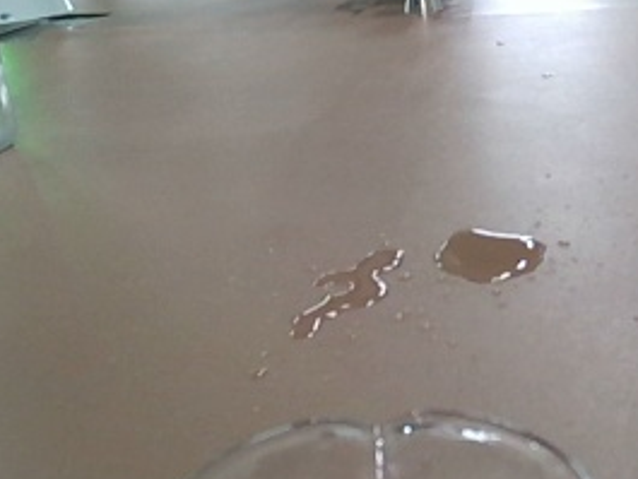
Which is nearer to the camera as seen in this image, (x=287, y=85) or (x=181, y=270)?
(x=181, y=270)

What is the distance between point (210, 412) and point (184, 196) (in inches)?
7.92

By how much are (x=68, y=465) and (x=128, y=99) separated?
460 mm

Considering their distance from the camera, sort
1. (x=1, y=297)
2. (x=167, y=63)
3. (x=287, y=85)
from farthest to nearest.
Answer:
(x=167, y=63) → (x=287, y=85) → (x=1, y=297)

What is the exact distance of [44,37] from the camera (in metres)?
1.014

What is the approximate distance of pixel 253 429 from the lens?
0.249 m

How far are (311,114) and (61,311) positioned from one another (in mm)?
269

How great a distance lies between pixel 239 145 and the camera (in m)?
0.523

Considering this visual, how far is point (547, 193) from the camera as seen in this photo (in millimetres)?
393

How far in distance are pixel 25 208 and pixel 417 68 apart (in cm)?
32.6

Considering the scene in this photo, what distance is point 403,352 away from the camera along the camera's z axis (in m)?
0.277

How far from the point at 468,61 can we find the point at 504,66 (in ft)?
0.129

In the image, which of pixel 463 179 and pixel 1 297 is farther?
pixel 463 179

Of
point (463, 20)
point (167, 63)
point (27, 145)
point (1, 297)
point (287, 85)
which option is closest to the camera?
point (1, 297)

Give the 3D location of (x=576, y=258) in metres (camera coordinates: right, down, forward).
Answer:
(0.092, 0.007, 0.325)

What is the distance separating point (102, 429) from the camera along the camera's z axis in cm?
26.0

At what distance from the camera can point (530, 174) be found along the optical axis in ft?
1.381

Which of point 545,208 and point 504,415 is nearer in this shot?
point 504,415

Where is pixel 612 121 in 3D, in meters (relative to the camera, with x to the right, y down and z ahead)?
(0.161, -0.065, 0.492)

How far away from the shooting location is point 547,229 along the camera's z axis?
1.160 ft

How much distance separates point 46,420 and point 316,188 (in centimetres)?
19.5

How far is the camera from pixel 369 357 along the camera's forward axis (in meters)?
0.277

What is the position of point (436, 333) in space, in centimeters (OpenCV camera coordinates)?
(3.7, 2.9, 28.6)
